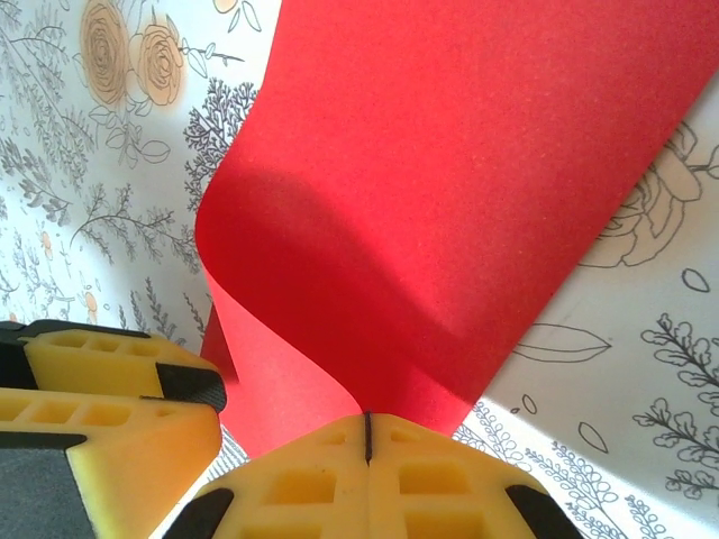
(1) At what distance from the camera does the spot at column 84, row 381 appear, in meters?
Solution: about 0.14 m
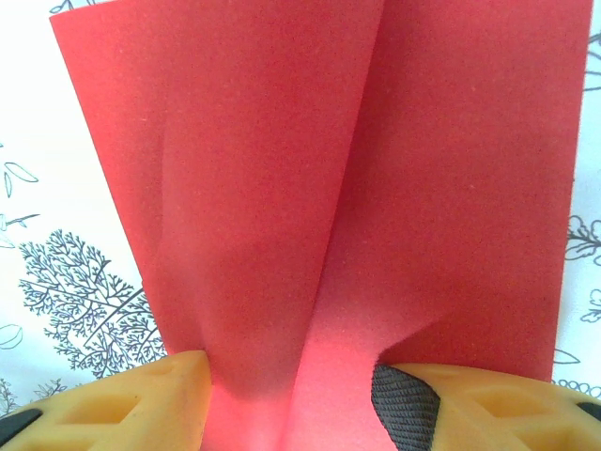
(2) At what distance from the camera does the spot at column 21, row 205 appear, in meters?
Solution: about 0.09 m
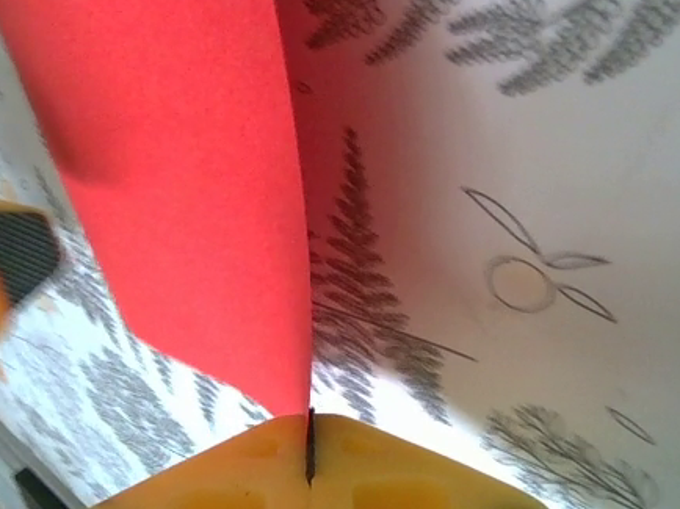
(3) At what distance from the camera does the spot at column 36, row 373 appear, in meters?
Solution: about 0.28 m
